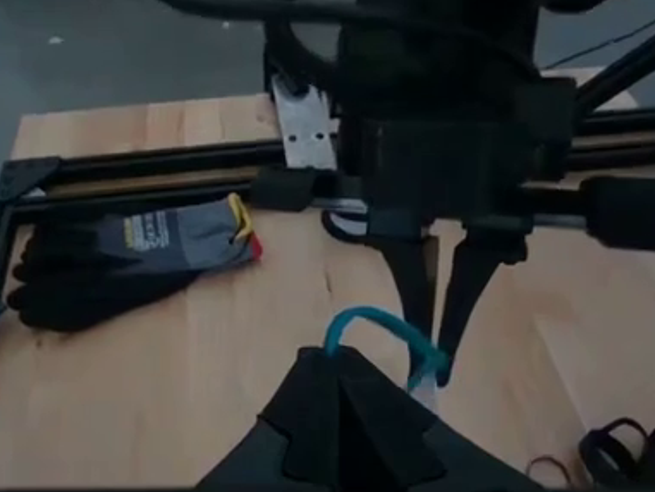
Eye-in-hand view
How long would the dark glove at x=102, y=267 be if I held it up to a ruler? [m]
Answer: about 0.214m
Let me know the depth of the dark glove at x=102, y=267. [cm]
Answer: about 50.3cm
